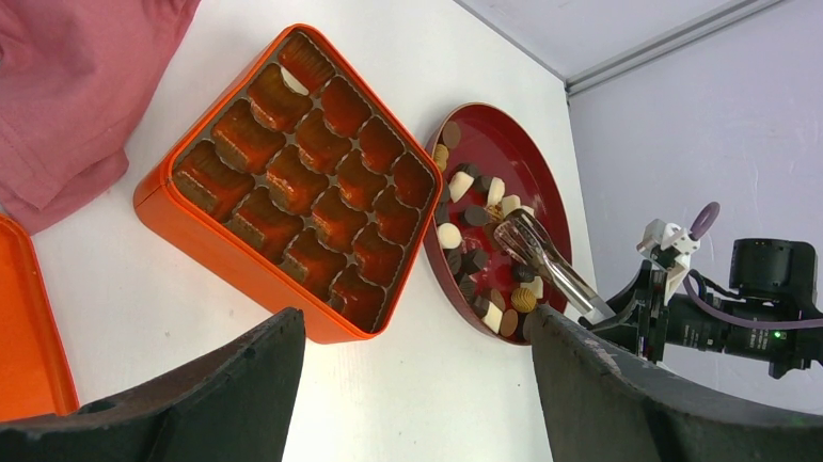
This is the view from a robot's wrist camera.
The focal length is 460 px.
forward reach from fingertips to the orange gridded box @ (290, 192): 16.9 centimeters
remaining fingertip advance to the pink cloth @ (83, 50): 15.9 centimeters
fingertips to the orange lid: 22.3 centimeters
the chocolate @ (473, 216) fingertip range: 38.5 centimeters
the pink cloth L-R distance from jaws: Left: 17.7 centimeters
lateral correction for the orange gridded box: Left: 9.3 centimeters
